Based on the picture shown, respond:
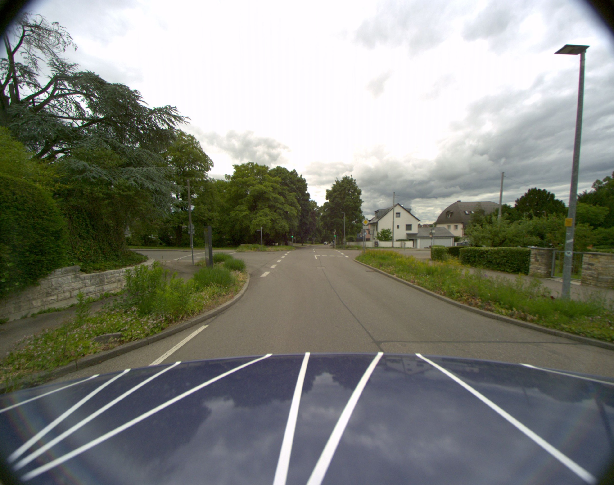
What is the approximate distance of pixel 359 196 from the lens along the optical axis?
4127cm

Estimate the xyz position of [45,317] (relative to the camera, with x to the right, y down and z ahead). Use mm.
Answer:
(-5835, 1610, 4788)

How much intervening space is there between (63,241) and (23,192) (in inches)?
48.9

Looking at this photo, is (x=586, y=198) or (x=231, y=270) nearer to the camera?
(x=231, y=270)

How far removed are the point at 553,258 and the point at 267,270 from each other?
12.9 metres

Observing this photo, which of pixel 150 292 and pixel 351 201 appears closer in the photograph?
pixel 150 292

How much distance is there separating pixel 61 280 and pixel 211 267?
22.2 ft

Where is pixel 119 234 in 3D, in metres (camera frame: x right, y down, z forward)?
(-8.26, -0.48, 9.43)

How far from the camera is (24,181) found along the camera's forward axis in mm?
6096

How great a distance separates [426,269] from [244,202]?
106 feet

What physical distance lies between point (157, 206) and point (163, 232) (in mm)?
31835

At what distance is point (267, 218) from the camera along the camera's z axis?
33.4 metres

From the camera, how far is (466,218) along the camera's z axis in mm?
49036

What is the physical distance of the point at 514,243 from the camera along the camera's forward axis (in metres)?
15.8

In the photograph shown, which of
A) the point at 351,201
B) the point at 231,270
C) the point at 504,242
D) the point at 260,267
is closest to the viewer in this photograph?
the point at 231,270

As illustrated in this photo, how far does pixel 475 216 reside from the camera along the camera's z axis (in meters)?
45.6

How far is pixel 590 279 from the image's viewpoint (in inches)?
285

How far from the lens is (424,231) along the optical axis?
147 feet

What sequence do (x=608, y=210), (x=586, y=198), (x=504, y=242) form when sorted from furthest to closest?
(x=586, y=198), (x=608, y=210), (x=504, y=242)

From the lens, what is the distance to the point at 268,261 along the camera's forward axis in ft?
55.9

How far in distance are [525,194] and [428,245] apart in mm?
23007

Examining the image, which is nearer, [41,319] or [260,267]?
[41,319]

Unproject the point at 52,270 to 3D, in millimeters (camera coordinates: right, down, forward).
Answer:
(-5681, 560, 4787)
